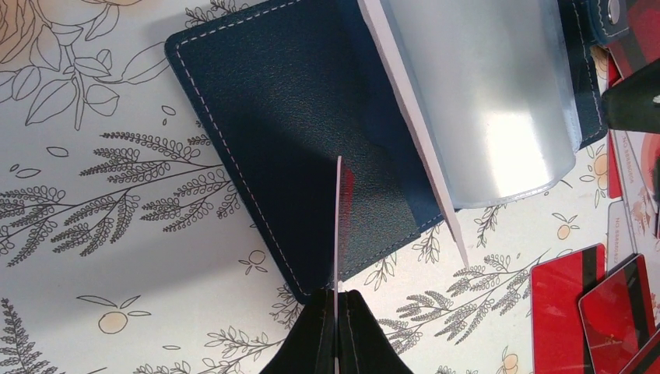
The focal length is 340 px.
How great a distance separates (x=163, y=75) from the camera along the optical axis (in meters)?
0.109

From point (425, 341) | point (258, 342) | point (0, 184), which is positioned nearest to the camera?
point (0, 184)

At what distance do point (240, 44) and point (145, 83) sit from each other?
1.30 inches

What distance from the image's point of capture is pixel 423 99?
0.124 metres

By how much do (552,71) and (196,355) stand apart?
0.166 meters

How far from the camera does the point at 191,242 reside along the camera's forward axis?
4.65 inches

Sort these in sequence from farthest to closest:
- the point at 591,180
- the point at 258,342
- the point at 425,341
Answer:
the point at 591,180 > the point at 425,341 > the point at 258,342

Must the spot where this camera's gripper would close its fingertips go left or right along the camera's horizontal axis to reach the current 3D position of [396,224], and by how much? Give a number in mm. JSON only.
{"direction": "right", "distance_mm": 25}

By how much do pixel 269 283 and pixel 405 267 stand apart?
5.9 cm

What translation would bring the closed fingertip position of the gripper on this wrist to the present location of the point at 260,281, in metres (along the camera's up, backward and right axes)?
(-0.002, -0.033, -0.029)

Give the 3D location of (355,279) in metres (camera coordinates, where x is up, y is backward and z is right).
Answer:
(-0.039, -0.140, 0.010)

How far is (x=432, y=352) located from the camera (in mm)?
158

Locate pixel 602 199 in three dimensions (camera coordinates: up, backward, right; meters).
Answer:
(-0.008, -0.182, 0.148)

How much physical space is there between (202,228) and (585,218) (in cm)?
19.2

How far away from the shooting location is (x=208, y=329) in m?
0.124

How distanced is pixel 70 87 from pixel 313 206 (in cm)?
8.5

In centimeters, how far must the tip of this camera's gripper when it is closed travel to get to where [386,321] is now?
6.2

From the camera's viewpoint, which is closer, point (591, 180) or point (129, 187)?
point (129, 187)

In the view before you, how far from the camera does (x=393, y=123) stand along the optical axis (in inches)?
5.25

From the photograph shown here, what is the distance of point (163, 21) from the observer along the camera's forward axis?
107 millimetres

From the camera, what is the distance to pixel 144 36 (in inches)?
4.15

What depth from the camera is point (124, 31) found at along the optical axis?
0.340ft

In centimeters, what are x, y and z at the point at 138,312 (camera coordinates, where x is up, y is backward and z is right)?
(-4.3, -11.5, -6.7)

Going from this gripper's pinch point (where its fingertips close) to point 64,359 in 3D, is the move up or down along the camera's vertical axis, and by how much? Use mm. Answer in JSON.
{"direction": "down", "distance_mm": 23}

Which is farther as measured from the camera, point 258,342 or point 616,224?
point 616,224

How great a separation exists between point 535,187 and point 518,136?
0.070ft

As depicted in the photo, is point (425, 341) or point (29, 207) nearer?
point (29, 207)
